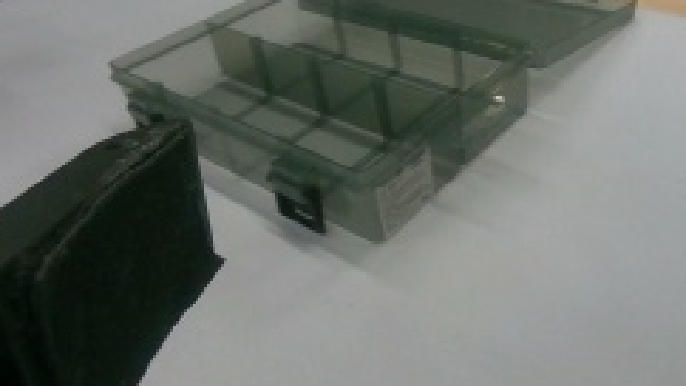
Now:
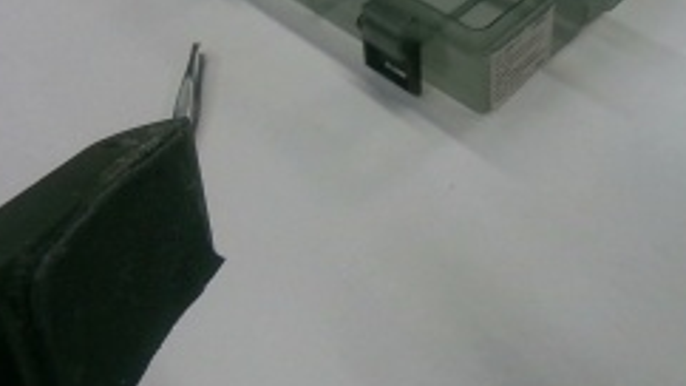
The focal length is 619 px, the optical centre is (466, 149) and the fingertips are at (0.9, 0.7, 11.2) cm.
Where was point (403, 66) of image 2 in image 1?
[308, 209]
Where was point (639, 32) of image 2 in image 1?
[508, 165]
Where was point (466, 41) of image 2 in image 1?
[354, 181]
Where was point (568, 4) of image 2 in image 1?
[441, 145]
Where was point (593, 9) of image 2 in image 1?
[469, 150]
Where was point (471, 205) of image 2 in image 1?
[368, 319]
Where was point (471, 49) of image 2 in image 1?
[358, 187]
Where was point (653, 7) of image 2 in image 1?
[520, 144]
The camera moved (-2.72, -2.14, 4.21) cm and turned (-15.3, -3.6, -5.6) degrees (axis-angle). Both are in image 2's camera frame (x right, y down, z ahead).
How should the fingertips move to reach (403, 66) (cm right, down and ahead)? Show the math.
In image 1: (308, 209)
Lens distortion: small
With the camera's turn undone = (308, 209) rotated by (15.3, 3.6, 5.6) degrees = (350, 29)
Disparity in x = 350 - 403 = -53 px
Pixels from centre = 350 - 466 = -116 px
Depth = (focal length · move right - pixels from centre · move ahead) / disparity = (619 · (-2.72) - (-116) · 4.21) / (-53) = (-1683.68 - (-488.36)) / (-53) = -1195.32 / (-53) = 22.6 cm
Right of the camera = (x - centre x) · depth / focal length = (403 - 466) · 22.6 / 619 = -2.3 cm
Down from the camera = (y - centre y) · depth / focal length = (66 - 149) · 22.6 / 619 = -3.0 cm
Offset = (right, down, depth) - fingertips = (-2.3, -3.0, 22.6) - (0.9, 0.7, 11.2) = (-3.2, -3.7, 11.4) cm
Would closing now pinch that exact spot? no
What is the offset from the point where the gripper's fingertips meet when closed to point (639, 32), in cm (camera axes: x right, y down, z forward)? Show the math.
In image 1: (508, 165)
Lens distortion: small
With the camera's turn undone = (508, 165) rotated by (15.3, 3.6, 5.6) degrees = (556, 3)
Disparity in x = 556 - 639 = -83 px
Pixels from centre = 556 - 466 = 90 px
Depth = (focal length · move right - pixels from centre · move ahead) / disparity = (619 · (-2.72) - 90 · 4.21) / (-83) = (-1683.68 - 378.9) / (-83) = -2062.58 / (-83) = 24.9 cm
Right of the camera = (x - centre x) · depth / focal length = (639 - 466) · 24.9 / 619 = 7.0 cm
Down from the camera = (y - centre y) · depth / focal length = (32 - 149) · 24.9 / 619 = -4.7 cm
Offset = (right, down, depth) - fingertips = (7.0, -4.7, 24.9) - (0.9, 0.7, 11.2) = (6.1, -5.4, 13.7) cm
Would closing now pinch that exact spot? no
